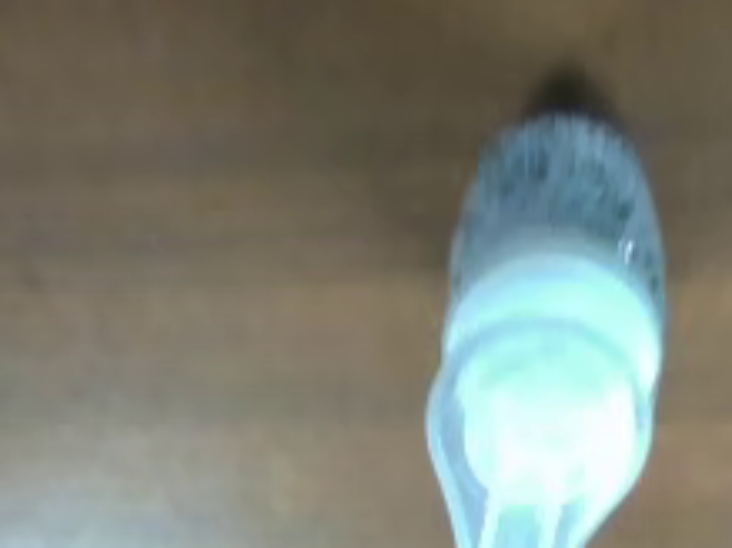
Along the viewing direction, how far away is the surface at (98, 5)?
(a) 205 millimeters
(b) 334 millimeters
Answer:
b
Of the surface at (716, 526) and the surface at (603, 252), which is a longer way from the camera?
(a) the surface at (603, 252)
(b) the surface at (716, 526)
Answer:
b
What's the range from the camera to the surface at (111, 225)?
(a) 186 millimeters
(b) 53 millimeters
(c) 99 millimeters
(d) 348 millimeters
Answer:
d
Work out how far the surface at (419, 55) is from the camera's viewpoint.
(a) 317 millimeters
(b) 477 millimeters
Answer:
a
From the camera, how far is the surface at (132, 235)?
(a) 1261 millimeters
(b) 661 millimeters
(c) 347 millimeters
(d) 182 millimeters
Answer:
c
Depth of the surface at (656, 496) from the viewer?
(a) 602 millimeters
(b) 330 millimeters
Answer:
b
Please estimate how far the surface at (716, 526) lies from the surface at (132, 235).
(a) 201 millimeters
(b) 308 millimeters
Answer:
a
